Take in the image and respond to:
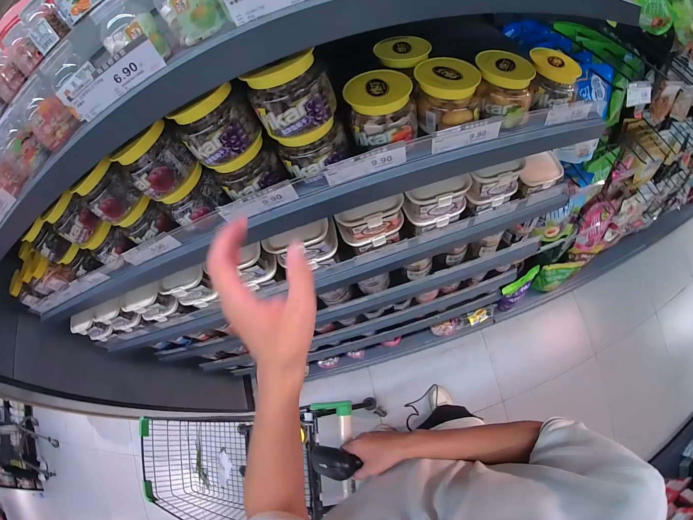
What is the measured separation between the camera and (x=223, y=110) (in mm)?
274

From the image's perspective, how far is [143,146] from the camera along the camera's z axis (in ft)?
0.865

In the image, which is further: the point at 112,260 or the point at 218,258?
the point at 112,260

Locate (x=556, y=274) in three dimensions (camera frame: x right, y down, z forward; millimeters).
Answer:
(954, 65, 1164)

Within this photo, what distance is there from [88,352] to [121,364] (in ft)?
0.475

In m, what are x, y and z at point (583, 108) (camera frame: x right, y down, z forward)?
(0.357, -0.224, 0.315)

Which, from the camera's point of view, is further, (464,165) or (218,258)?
(464,165)

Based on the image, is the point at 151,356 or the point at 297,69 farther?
the point at 151,356

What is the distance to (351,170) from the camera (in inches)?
14.03

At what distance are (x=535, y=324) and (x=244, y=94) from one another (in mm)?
1617

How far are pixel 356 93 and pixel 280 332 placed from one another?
27.3 centimetres

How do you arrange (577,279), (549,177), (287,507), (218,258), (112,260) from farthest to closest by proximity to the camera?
1. (577,279)
2. (549,177)
3. (112,260)
4. (287,507)
5. (218,258)

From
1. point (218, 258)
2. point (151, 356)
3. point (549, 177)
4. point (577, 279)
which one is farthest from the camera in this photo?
point (577, 279)

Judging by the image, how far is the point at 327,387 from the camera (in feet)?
4.256

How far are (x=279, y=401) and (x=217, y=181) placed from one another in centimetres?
27.9

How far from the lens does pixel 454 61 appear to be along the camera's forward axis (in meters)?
0.317

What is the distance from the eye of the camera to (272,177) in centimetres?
36.7

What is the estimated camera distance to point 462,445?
0.387 m

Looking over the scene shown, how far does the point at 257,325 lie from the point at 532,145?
1.410 ft

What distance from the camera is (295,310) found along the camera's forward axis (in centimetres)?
26.0

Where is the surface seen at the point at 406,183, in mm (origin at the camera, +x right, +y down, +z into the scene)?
(81, -102, 403)

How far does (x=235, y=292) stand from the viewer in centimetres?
24.7

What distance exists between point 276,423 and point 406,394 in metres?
1.282
